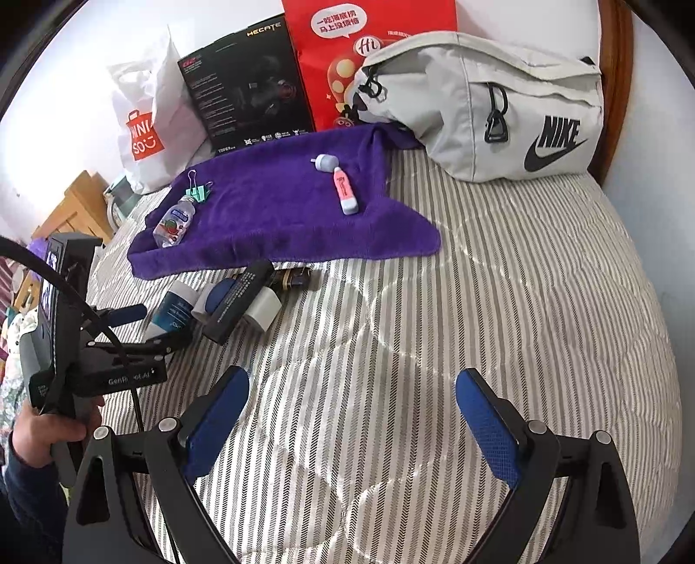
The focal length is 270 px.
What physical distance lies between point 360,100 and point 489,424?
0.401 metres

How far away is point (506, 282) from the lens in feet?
0.655

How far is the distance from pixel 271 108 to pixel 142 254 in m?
0.302

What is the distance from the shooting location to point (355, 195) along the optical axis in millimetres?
279

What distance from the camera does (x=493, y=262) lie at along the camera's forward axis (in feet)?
0.695

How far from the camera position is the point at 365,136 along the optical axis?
12.13 inches

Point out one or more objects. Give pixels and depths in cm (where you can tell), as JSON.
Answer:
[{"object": "bed", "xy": [499, 277], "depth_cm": 20.4}, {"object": "curved wooden headboard", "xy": [618, 64]}, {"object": "plain white wall", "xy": [86, 64]}]

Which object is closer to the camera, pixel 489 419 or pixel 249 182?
pixel 489 419

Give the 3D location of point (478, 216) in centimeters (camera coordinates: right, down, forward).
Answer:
(12.9, -8.1, 24.6)

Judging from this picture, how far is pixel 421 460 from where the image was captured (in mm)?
142

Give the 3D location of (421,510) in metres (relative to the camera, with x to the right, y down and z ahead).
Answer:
(0.043, 0.135, 0.122)

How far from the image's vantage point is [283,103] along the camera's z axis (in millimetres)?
338

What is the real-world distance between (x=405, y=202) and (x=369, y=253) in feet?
0.288

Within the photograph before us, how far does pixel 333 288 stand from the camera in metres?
0.223

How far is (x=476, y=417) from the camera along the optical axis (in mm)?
87

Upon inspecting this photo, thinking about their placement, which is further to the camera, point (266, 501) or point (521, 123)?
point (521, 123)

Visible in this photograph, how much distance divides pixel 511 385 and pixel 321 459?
0.456 feet
